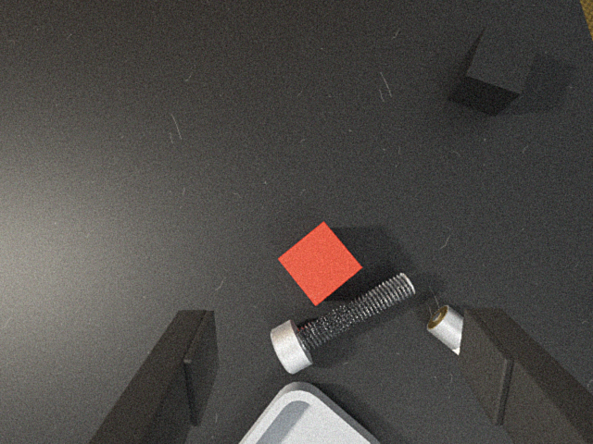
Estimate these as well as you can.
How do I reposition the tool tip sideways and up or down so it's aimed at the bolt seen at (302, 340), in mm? left 11, then down 105
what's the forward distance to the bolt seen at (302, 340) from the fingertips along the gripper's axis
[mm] 146
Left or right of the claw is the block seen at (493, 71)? right
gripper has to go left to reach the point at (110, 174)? Yes.
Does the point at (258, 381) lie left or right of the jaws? left
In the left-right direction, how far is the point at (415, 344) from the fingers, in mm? right 84
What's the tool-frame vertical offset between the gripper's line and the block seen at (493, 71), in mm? up 96
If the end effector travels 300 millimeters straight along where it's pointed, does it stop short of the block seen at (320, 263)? No.
